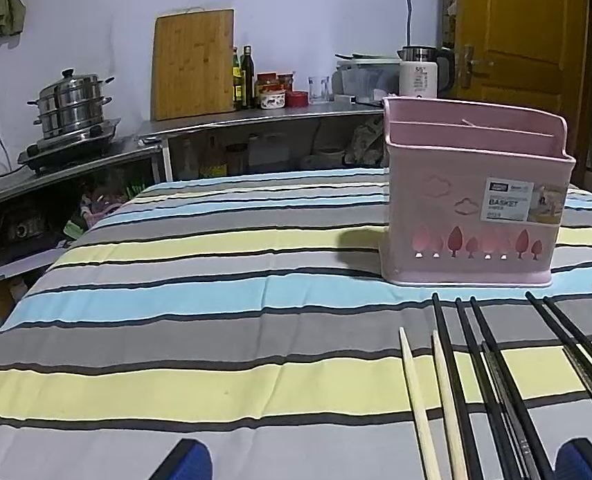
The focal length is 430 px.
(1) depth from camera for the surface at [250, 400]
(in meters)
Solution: about 0.222 m
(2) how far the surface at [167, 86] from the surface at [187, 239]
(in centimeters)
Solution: about 135.8 cm
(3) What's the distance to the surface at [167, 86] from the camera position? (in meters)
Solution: about 1.575 m
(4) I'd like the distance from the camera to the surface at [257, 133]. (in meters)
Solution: about 1.685 m
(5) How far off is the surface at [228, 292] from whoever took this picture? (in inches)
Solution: about 13.0 in
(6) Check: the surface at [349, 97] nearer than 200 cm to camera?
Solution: yes
